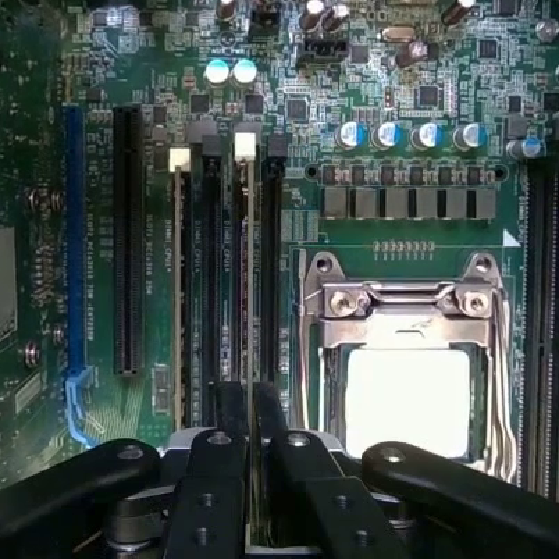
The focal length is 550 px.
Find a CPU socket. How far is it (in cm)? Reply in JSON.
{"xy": [408, 358], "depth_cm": 18.6}
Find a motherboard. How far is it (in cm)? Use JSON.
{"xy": [317, 114], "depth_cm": 18.9}
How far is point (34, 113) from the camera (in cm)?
14.7
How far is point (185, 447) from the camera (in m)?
0.111
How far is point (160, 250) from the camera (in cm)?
19.1
